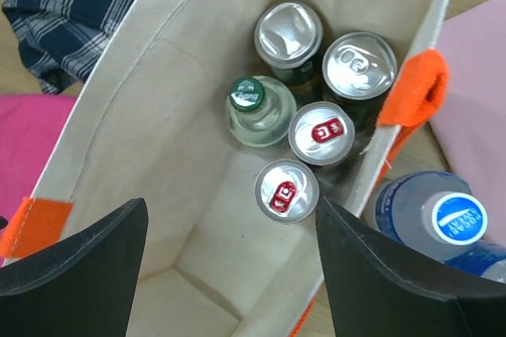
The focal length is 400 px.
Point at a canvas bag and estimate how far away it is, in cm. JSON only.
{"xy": [230, 277], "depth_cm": 44.7}
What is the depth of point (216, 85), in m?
0.333
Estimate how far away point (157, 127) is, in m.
0.294
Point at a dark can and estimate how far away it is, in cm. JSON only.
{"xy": [288, 33], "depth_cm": 31.2}
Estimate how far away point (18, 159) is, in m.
0.492
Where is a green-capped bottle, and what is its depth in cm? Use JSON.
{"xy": [261, 106], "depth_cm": 29.9}
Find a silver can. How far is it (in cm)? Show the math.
Position in the image: (286, 190)
Opposite edges: (255, 191), (319, 191)
Size in pixels = 319 - 255 = 64 px
Physical size ~ 5.1 cm
Distance = focal length * physical size / size in pixels = 400 * 5.1 / 64 = 31.9 cm
